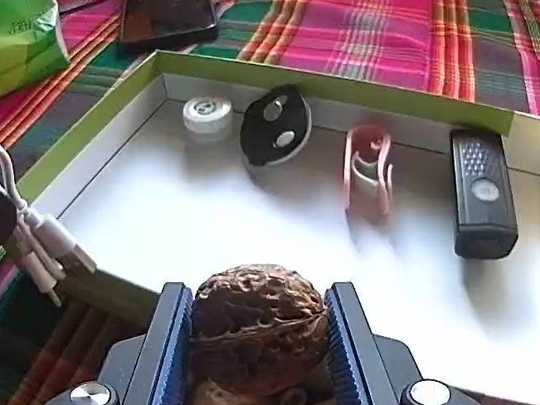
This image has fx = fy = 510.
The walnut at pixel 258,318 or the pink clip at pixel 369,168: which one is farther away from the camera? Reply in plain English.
Looking at the walnut at pixel 258,318 and the pink clip at pixel 369,168, the one further back is the pink clip.

